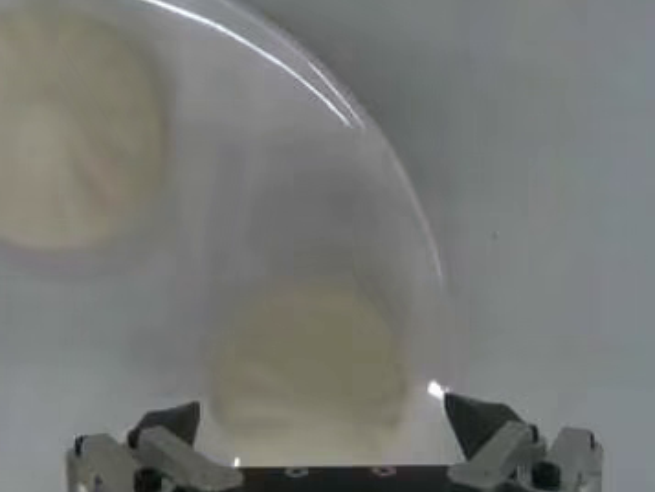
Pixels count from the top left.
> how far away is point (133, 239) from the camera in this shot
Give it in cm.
23.0 cm
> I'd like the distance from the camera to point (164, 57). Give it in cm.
22.4 cm
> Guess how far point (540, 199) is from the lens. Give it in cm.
30.3 cm
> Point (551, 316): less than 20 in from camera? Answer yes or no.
Yes
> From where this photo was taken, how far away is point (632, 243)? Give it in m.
0.324 m
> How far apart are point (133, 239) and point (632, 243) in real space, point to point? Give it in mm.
252 mm
